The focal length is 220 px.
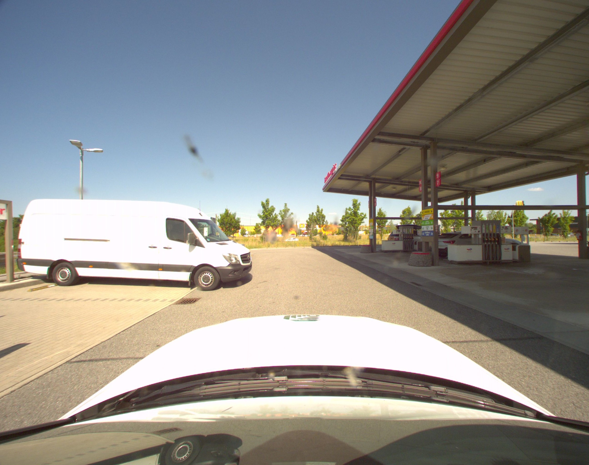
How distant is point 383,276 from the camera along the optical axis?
763cm

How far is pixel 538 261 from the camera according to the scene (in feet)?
33.7

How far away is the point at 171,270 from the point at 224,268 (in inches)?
63.9

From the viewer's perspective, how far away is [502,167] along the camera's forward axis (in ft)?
44.0

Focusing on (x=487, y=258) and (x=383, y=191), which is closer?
(x=487, y=258)

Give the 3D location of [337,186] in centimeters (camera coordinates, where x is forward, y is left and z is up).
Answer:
(2185, -385, 434)

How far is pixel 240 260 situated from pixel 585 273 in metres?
11.4

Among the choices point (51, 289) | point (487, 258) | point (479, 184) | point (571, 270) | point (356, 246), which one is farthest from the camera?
point (356, 246)

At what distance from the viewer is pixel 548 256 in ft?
39.4

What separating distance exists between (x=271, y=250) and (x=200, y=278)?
17.3 metres

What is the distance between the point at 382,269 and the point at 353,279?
7.83ft

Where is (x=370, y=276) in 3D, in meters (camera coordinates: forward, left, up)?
(7.67, -2.48, -1.57)

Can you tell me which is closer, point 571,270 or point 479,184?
point 571,270

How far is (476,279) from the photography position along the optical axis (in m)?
7.00

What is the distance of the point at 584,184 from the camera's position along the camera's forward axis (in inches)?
431

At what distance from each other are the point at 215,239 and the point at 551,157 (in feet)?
53.0

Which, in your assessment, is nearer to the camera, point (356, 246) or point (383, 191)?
point (383, 191)

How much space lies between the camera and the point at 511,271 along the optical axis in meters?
8.13

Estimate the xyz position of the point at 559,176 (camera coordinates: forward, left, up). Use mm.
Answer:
(12835, -15199, 3152)

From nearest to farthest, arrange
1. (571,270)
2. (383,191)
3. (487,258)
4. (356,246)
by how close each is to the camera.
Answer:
1. (571,270)
2. (487,258)
3. (383,191)
4. (356,246)

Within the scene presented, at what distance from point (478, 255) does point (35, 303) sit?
49.5 ft

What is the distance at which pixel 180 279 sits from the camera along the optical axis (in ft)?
20.9

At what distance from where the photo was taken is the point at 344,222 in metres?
40.1
